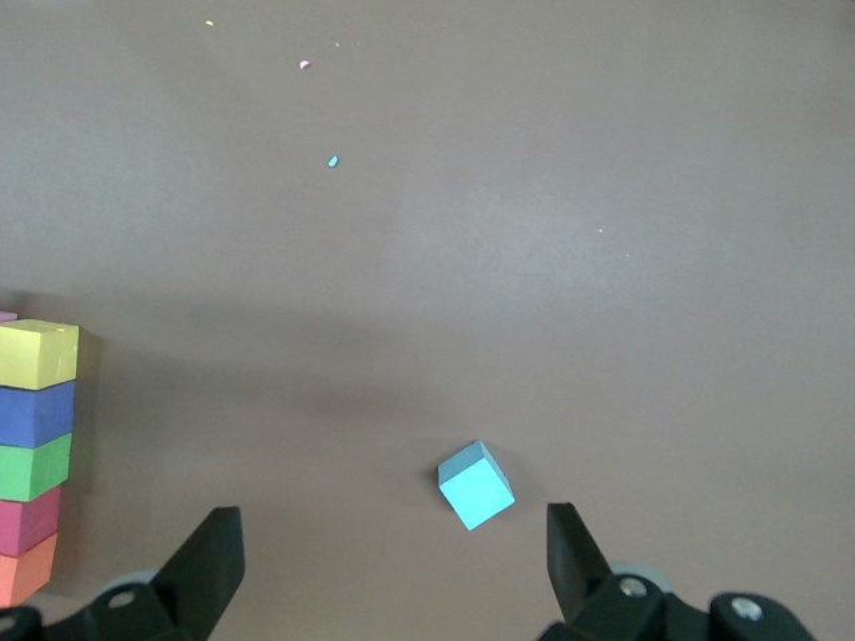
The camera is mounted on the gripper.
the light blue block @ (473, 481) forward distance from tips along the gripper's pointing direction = 0.36 metres
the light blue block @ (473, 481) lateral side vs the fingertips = Right
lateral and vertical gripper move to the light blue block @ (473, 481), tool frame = Right 0.06 metres, then down 0.15 metres
